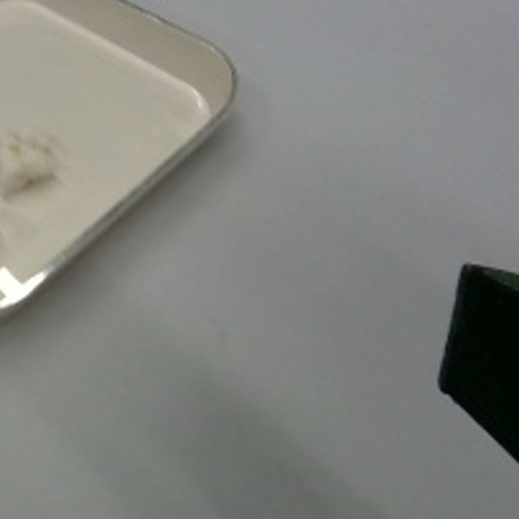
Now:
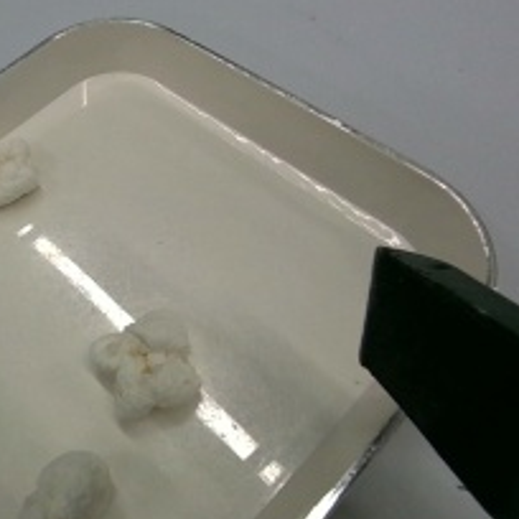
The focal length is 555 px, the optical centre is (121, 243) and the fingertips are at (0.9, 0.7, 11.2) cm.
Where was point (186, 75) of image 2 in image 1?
out of view
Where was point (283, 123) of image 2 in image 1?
[118, 20]
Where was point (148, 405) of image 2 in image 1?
[21, 175]
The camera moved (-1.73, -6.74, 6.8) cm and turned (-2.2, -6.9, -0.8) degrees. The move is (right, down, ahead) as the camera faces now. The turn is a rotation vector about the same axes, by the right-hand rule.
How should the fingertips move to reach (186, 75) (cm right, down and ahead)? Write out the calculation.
In image 1: out of view, so can't triangulate
Estimated depth ≈ 18.0 cm
Right of the camera = (x - centre x) × depth / focal length = (186 - 121) × 18.0 / 555 = 2.1 cm
Down from the camera = (y - centre y) × depth / focal length = (75 - 243) × 18.0 / 555 = -5.4 cm
From the fingertips = (right, down, depth) - fingertips = (2.1, -5.4, 18.0) - (0.9, 0.7, 11.2) = (1.2, -6.1, 6.8) cm
Would closing now pinch that exact spot? no
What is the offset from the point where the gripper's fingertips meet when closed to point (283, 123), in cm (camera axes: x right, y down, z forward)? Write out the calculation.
In image 1: (118, 20)
Lens distortion: small
Corrected for the turn = (118, 20) rotated by (2.2, 6.9, 0.8) degrees = (189, -6)
Shift in y = -6 - 123 = -129 px
Pixels from centre = -6 - 243 = -249 px
Depth = (focal length × move down - pixels from centre × move ahead) / shift = (555 × (-6.74) - (-249) × 6.8) / (-129) = (-3740.7 - (-1693.2)) / (-129) = -2047.5 / (-129) = 15.9 cm
Right of the camera = (x - centre x) × depth / focal length = (283 - 121) × 15.9 / 555 = 4.6 cm
Down from the camera = (y - centre y) × depth / focal length = (123 - 243) × 15.9 / 555 = -3.4 cm
From the fingertips = (right, down, depth) - fingertips = (4.6, -3.4, 15.9) - (0.9, 0.7, 11.2) = (3.7, -4.1, 4.7) cm
Would closing now pinch that exact spot? no
